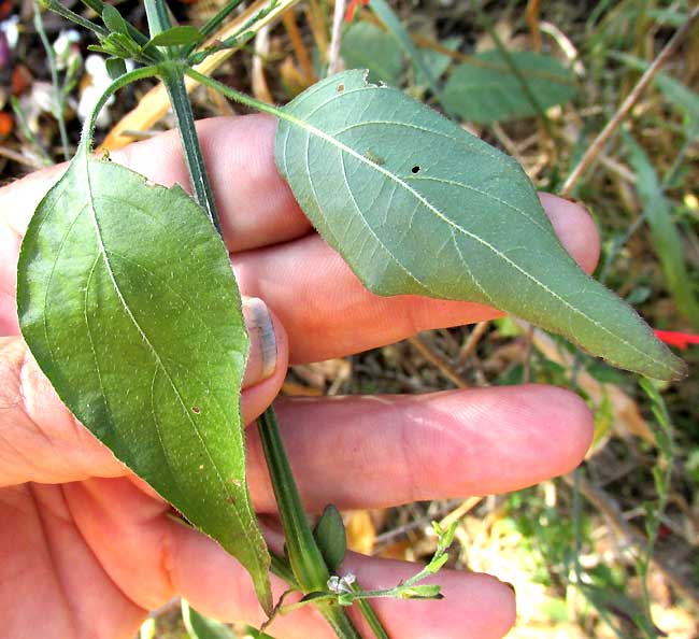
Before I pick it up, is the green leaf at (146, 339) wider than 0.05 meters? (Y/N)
N
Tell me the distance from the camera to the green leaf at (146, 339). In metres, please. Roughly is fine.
around 0.21 meters
